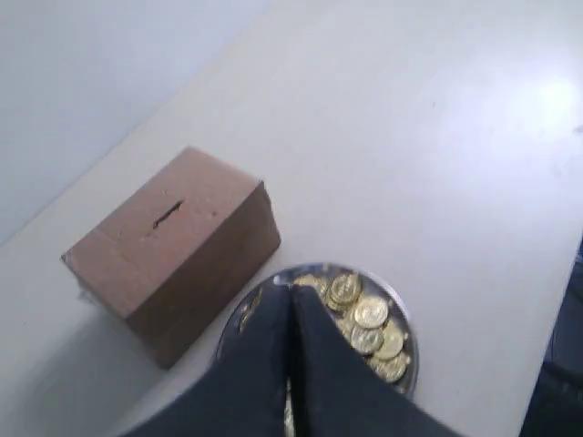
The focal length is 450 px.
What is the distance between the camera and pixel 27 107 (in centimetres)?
64.5

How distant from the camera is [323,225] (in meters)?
0.564

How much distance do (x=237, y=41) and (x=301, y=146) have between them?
0.381 metres

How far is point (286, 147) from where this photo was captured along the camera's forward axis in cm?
68.0

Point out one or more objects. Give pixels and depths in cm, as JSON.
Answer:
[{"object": "box", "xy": [174, 259], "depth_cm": 44.2}, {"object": "plate", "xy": [410, 340], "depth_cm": 43.5}]

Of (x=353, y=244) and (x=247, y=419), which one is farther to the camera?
(x=353, y=244)

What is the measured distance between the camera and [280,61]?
0.845m

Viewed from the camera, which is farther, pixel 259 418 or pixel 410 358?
pixel 410 358

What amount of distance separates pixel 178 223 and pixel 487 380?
332 millimetres

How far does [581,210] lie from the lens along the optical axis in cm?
49.7

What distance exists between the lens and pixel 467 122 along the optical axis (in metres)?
0.627

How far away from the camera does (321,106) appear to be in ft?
2.383

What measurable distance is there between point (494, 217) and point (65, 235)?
0.579 m

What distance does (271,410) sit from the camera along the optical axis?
6.4 centimetres

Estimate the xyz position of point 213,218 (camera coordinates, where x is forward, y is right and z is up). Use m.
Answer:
(0.466, -0.079, -0.022)

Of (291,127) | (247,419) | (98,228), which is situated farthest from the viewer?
(291,127)

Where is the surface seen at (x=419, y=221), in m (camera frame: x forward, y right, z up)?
(0.536, 0.155, -0.028)

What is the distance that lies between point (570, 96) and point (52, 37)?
28.52 inches
